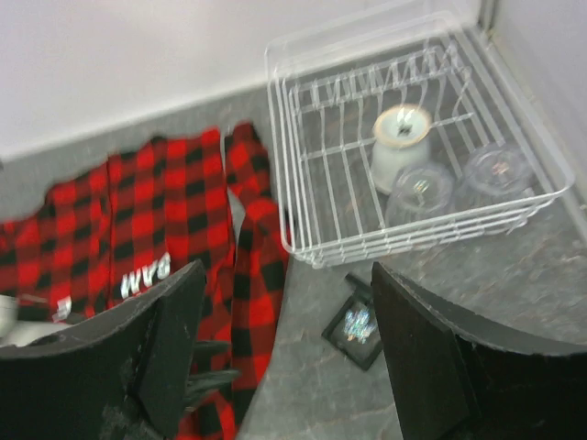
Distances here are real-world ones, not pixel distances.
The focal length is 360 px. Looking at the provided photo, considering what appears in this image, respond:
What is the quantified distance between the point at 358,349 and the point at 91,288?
0.455m

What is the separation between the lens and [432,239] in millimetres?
481

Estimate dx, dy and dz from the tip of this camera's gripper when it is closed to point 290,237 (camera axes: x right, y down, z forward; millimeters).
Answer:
(0, 4, 384)

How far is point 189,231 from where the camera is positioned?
1.990ft

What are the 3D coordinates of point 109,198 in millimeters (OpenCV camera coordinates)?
(-358, -45, 701)

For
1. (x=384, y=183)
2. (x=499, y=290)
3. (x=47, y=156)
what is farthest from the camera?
(x=47, y=156)

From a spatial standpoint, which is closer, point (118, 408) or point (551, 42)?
point (118, 408)

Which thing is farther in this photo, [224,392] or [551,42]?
[551,42]

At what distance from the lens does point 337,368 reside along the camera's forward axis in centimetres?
44.0

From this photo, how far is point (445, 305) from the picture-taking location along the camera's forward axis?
0.317 ft

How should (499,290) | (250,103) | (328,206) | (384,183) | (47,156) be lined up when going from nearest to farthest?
(499,290), (384,183), (328,206), (250,103), (47,156)

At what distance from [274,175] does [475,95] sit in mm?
350

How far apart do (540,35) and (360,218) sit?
0.393 metres

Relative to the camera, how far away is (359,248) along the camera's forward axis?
49.0 centimetres

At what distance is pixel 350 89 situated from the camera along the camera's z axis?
0.655 meters

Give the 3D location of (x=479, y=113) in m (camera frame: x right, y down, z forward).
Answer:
(0.294, -0.169, 0.557)

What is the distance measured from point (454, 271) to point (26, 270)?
737mm

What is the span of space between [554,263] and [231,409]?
43.3 cm

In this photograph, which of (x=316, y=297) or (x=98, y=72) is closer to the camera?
(x=316, y=297)

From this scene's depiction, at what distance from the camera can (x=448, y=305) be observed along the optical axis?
0.097m

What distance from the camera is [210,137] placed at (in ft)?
2.319

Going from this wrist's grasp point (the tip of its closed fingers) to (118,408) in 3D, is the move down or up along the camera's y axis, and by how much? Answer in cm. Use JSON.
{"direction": "down", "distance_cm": 1.9}

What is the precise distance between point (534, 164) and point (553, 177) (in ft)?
0.137

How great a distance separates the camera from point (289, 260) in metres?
0.530

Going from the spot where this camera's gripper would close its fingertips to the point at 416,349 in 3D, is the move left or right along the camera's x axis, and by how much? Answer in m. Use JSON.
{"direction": "right", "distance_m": 0.035}

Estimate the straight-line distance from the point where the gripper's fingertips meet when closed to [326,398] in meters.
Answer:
0.341

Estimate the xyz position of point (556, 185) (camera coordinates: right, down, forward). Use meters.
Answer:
(0.359, -0.048, 0.481)
